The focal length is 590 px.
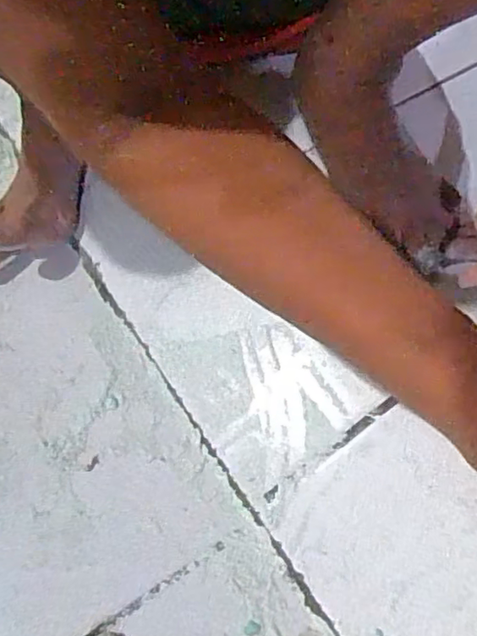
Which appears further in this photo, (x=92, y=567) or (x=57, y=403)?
(x=57, y=403)

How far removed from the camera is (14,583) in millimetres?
356

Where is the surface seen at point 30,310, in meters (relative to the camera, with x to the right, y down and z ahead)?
(-0.165, -0.005, 0.467)

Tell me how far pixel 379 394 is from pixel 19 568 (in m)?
0.252

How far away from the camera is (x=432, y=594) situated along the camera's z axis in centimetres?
32.9

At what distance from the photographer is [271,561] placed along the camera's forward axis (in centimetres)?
36.3

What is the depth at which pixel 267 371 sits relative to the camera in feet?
1.302

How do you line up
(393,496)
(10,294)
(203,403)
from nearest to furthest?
(393,496)
(203,403)
(10,294)

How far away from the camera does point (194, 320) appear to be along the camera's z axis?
16.90 inches

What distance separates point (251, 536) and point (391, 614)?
0.094 m

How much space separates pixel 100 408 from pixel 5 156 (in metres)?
0.274

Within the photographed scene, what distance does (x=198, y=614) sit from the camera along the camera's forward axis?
0.349 meters

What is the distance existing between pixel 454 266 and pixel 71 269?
295 millimetres

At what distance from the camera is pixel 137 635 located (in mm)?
343

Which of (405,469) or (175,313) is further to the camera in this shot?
(175,313)

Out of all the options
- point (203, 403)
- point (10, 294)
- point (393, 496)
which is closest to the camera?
point (393, 496)

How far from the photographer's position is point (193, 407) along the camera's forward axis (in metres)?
0.410

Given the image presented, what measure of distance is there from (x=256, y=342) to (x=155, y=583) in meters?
0.169

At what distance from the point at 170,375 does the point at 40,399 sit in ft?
0.317

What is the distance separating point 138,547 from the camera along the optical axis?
37.0 cm

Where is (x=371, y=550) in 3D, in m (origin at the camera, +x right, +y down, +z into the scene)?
(0.080, 0.140, 0.346)

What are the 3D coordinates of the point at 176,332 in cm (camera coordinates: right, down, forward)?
(-4.6, 1.1, 43.1)

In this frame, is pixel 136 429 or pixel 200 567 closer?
pixel 200 567
